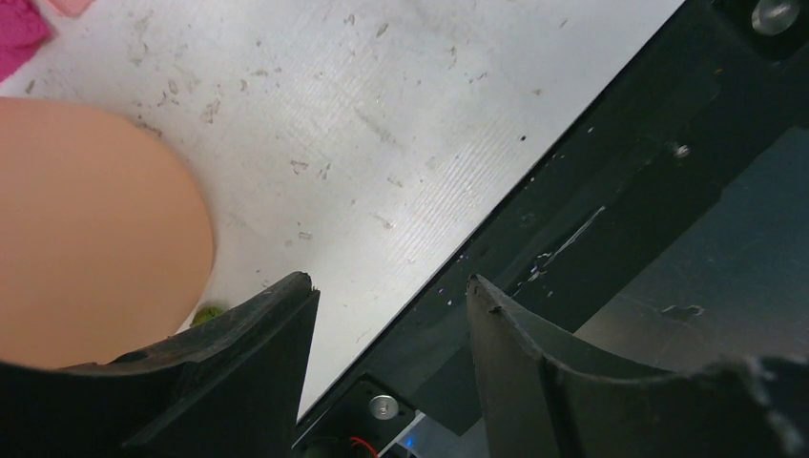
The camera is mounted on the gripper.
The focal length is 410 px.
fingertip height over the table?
I'd estimate 7.8 inches.
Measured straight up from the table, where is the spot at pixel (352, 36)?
Its height is 0.0 inches.
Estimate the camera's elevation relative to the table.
The camera is at 13.1 inches.
